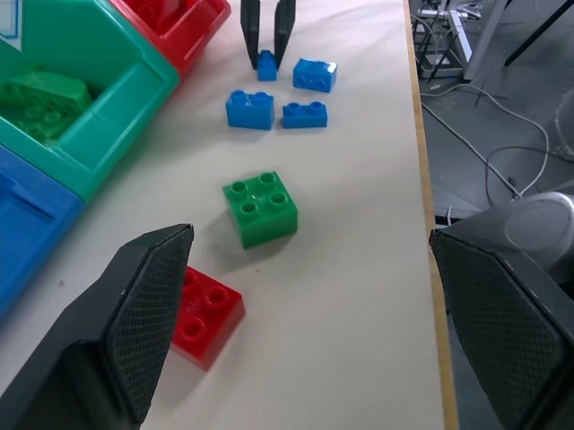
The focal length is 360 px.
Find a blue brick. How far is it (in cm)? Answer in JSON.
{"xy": [298, 116], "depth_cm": 25.8}
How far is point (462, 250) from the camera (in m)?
0.085
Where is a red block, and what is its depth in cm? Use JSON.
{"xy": [212, 309], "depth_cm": 15.1}
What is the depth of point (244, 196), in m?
0.195
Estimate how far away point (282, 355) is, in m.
0.161
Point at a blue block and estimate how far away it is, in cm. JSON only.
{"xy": [249, 111], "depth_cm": 25.5}
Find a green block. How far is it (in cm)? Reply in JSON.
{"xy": [262, 206], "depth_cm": 19.1}
